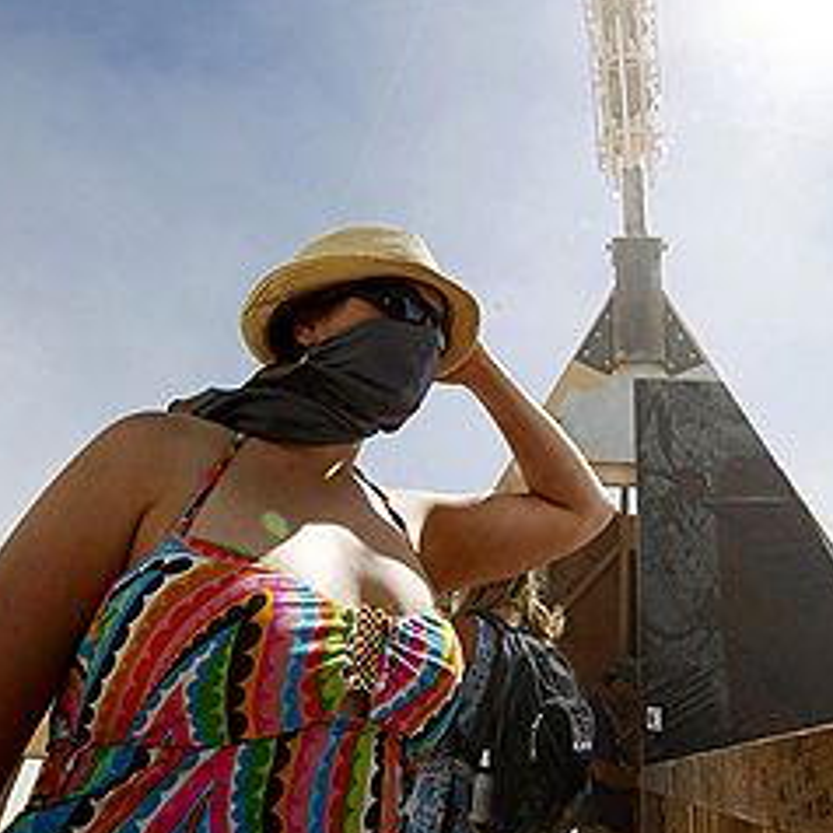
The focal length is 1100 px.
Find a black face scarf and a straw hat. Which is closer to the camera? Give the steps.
Black face scarf: pixel (334, 386), depth: about 125.4 cm
Straw hat: pixel (351, 267), depth: about 139.2 cm
Depths: 125.4 < 139.2
Closer to the camera: black face scarf
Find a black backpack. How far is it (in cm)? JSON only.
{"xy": [526, 747], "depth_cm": 209.9}
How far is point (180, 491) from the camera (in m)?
1.080
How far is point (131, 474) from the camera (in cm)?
106.4
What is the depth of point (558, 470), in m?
1.671
